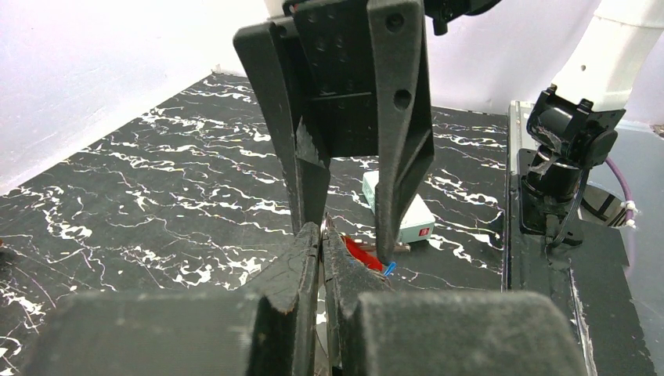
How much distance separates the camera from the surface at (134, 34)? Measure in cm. 66.7
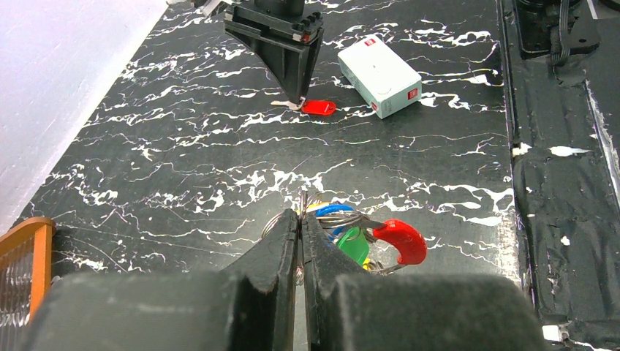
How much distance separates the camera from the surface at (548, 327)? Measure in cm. 23.0
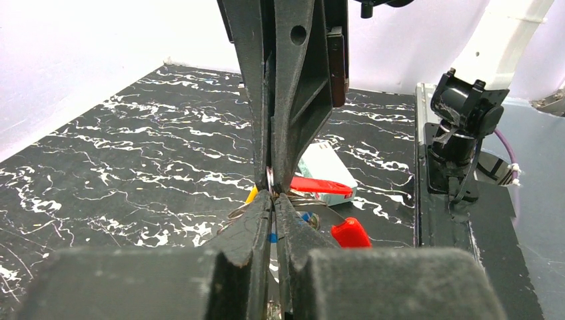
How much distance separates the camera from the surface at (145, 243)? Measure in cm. 37.9
